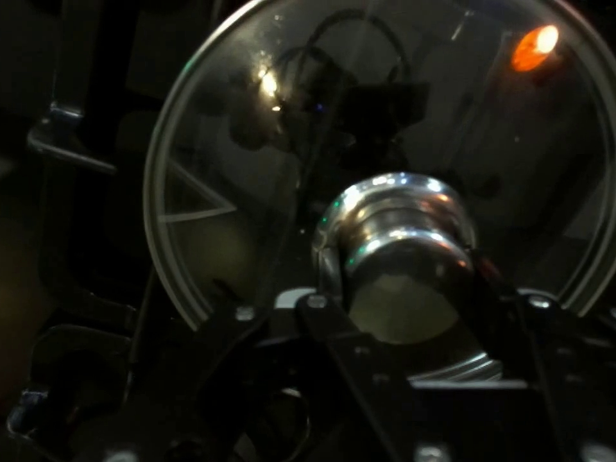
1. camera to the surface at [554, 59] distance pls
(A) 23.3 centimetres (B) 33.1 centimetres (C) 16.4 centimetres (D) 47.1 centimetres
(C) 16.4 centimetres
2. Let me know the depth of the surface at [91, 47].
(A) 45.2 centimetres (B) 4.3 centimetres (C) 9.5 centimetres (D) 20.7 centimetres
(D) 20.7 centimetres
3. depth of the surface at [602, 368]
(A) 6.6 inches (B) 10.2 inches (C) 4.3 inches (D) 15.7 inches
(C) 4.3 inches
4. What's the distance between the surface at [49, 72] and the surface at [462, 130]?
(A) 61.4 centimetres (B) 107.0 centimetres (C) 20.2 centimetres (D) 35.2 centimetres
(C) 20.2 centimetres
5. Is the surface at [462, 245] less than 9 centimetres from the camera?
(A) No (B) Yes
(A) No
